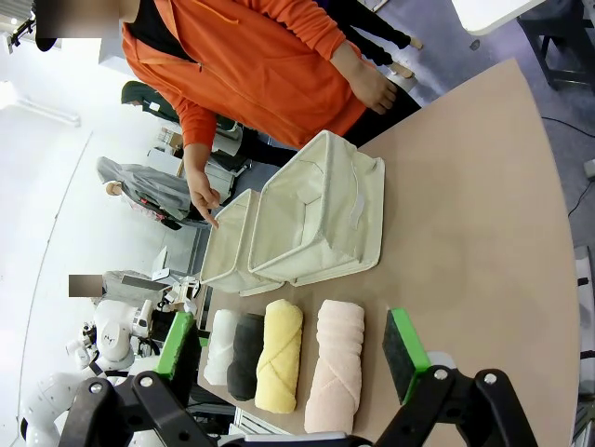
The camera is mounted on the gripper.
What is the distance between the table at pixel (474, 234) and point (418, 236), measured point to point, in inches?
approx 3.9 inches
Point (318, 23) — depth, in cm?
Depth: 56.2 centimetres.
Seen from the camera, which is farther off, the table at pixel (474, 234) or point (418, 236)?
Point (418, 236) is the farther one.
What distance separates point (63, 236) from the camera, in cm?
It's about 406.8 centimetres away.
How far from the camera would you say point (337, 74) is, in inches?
It's 26.6 inches away.
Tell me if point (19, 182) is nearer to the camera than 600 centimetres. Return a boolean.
true
